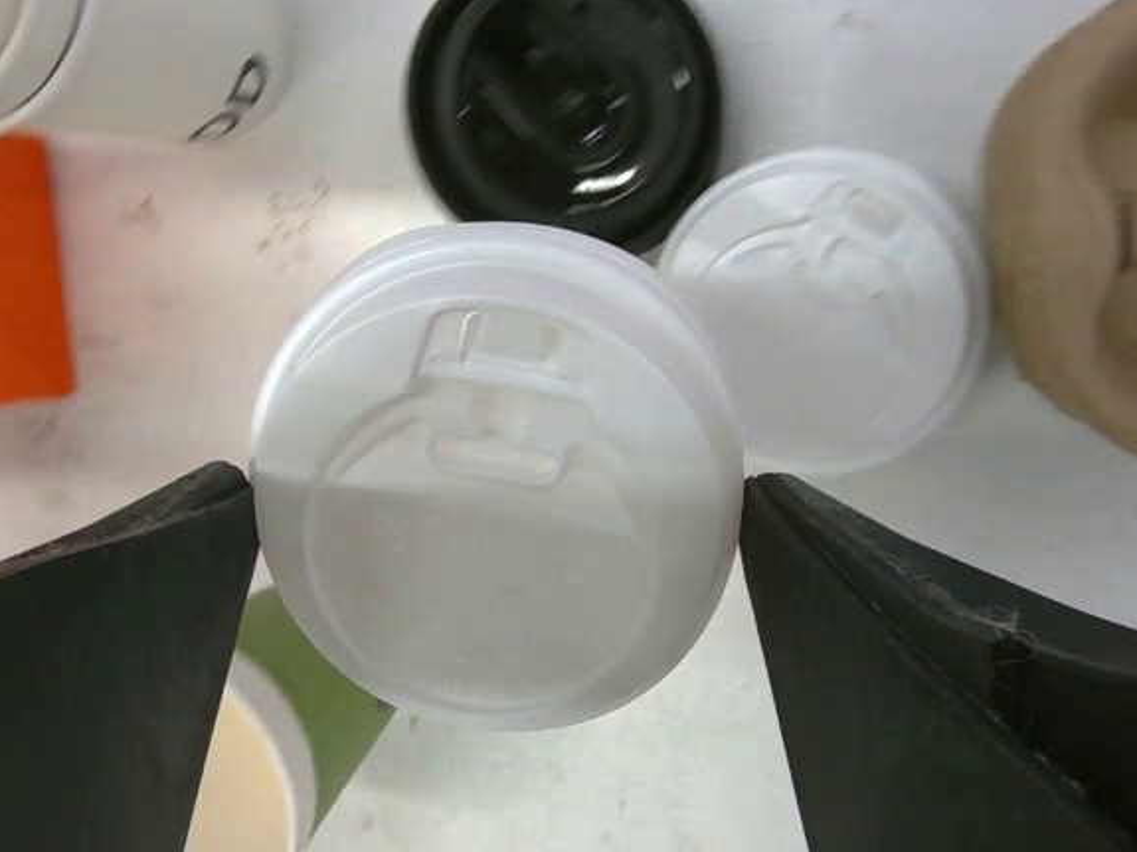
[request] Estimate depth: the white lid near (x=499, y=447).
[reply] 130 millimetres
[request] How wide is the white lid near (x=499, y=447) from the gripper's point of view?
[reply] 77 millimetres
